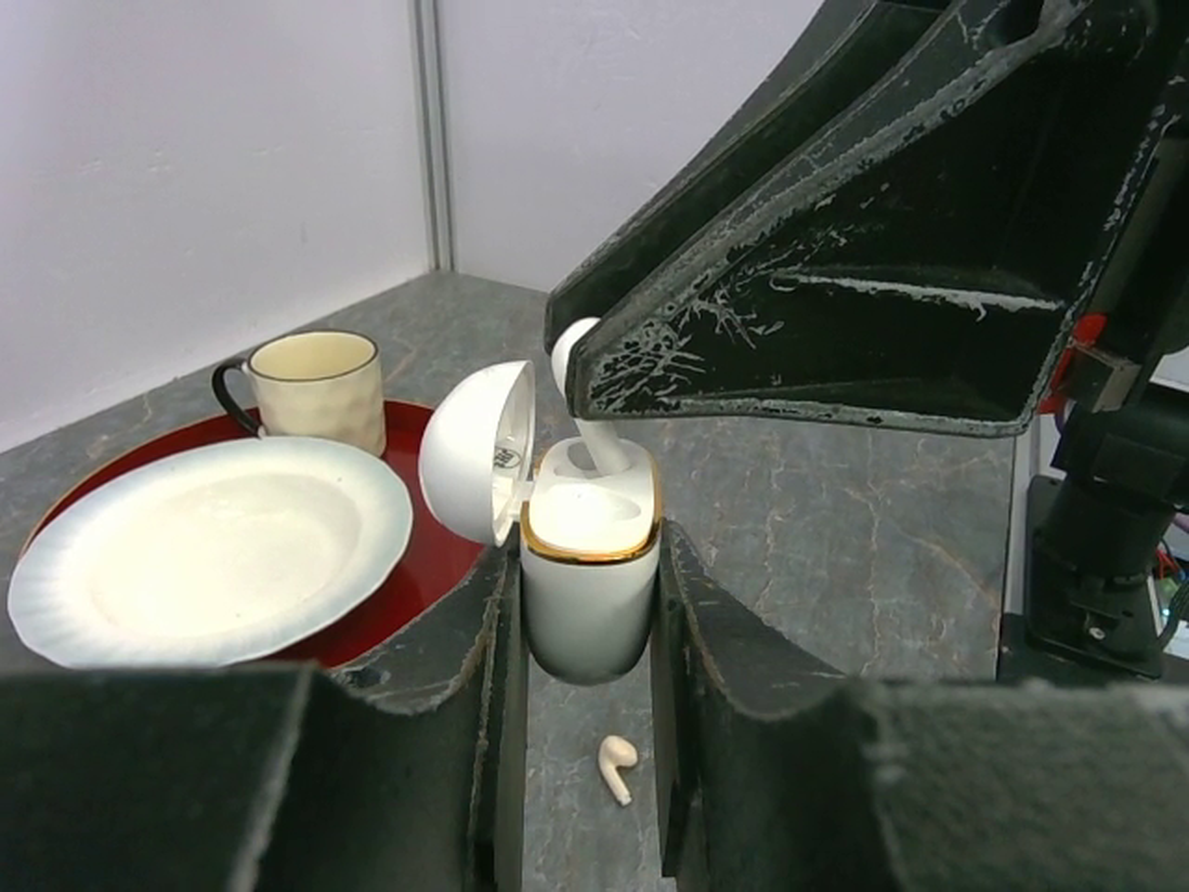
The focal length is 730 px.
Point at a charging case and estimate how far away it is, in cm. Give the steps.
Position in the image: (587, 521)
Edge pixels: (466, 378), (647, 634)
Span in pixels = √((647 - 466)² + (634 - 378)²) = 314 px
Actual span ≈ 5.1 cm
Distance from the camera = focal length × actual span / span in pixels = 730 × 5.1 / 314 = 11.9 cm
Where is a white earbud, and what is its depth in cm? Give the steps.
Position in the image: (617, 753)
Edge pixels: (618, 736), (618, 801)
Span in pixels = 801 - 736 = 65 px
Actual span ≈ 2.9 cm
Distance from the camera = focal length × actual span / span in pixels = 730 × 2.9 / 65 = 32.6 cm
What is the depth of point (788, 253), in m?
0.11
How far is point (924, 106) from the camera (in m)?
0.10
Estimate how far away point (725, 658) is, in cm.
8.4
